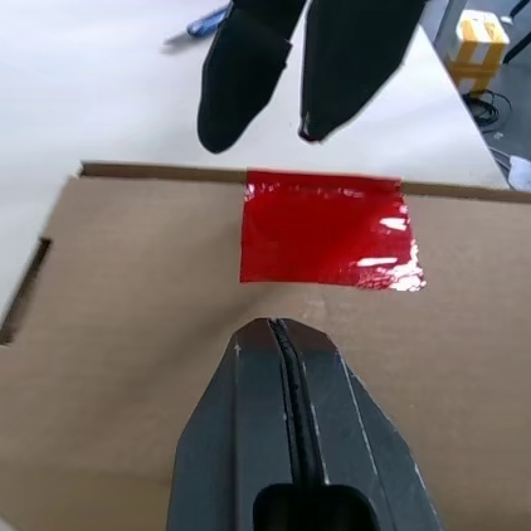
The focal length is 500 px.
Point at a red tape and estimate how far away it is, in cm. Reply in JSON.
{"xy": [315, 227], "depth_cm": 13.1}
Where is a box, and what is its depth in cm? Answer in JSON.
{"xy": [498, 370], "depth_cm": 10.3}
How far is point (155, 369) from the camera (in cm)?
10.2
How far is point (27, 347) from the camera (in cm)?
10.6
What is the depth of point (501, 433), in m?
0.09
